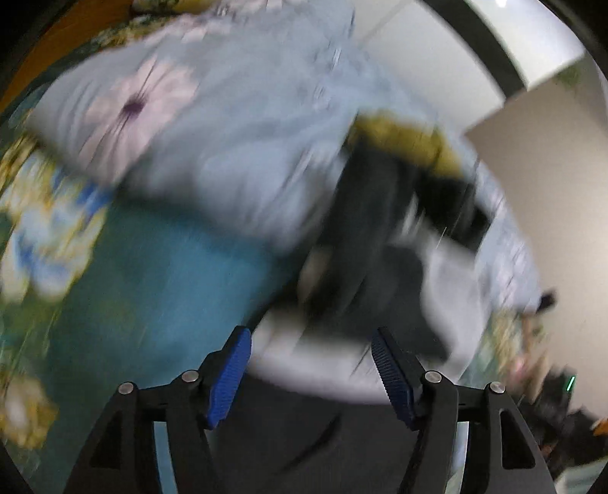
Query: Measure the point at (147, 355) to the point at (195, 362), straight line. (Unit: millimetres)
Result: 41 mm
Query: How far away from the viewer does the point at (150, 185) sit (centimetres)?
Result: 15.6 cm
